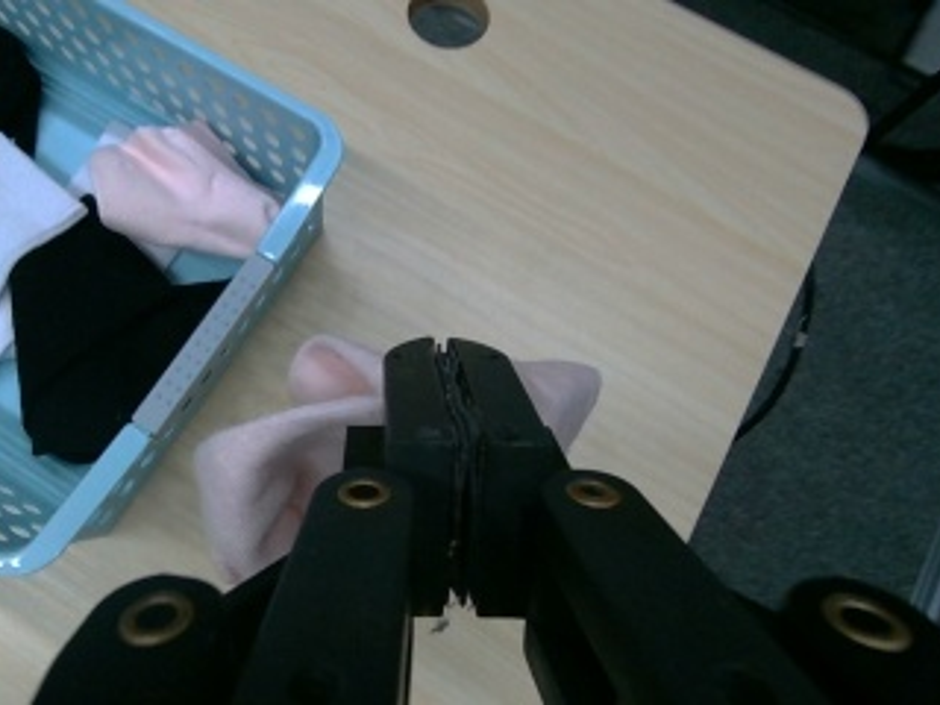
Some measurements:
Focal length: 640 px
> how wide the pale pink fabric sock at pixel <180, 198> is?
roughly 0.08 m
